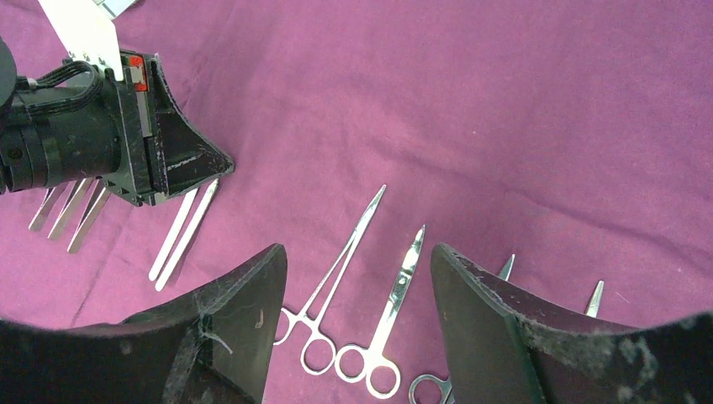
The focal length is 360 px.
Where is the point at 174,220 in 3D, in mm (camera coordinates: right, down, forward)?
(-174, 13, 339)

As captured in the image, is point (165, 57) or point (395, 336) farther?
point (165, 57)

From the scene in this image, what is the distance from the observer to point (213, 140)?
1.134 ft

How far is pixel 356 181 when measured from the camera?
31.2cm

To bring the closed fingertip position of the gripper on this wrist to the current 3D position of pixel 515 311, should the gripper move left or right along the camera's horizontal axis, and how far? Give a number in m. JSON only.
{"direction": "right", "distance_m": 0.034}

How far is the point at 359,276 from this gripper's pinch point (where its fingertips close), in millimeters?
153

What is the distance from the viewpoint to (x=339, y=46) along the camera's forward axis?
33.7 cm

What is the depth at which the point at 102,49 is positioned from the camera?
21.0 cm

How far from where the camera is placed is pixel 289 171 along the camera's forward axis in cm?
32.5

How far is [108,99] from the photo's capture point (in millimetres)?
221

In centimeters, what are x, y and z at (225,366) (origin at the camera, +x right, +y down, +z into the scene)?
(-3.1, 3.7, 8.3)

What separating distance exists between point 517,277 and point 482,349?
20.9cm

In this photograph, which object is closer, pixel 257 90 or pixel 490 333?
pixel 490 333

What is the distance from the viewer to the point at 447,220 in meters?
0.291

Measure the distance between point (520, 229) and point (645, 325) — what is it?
10.4 cm

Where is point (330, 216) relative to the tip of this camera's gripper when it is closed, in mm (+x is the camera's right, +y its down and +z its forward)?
(-24, -9, 161)

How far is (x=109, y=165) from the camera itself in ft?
0.764

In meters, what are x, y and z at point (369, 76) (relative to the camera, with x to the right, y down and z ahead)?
(0.008, -0.116, 0.326)

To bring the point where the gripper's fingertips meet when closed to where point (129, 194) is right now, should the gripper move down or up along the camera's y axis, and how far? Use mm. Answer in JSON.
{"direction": "up", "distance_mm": 27}

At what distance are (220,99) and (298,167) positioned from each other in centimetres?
10.9

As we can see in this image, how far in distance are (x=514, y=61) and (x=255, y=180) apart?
24.7 cm

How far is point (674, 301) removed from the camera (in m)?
0.251

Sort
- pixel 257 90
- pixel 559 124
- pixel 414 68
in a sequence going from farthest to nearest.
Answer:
1. pixel 257 90
2. pixel 414 68
3. pixel 559 124

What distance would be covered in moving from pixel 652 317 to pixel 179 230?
15.22 inches

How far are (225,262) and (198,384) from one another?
26.8 centimetres

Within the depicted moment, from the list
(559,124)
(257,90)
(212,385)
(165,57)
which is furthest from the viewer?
(165,57)

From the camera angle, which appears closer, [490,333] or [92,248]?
[490,333]
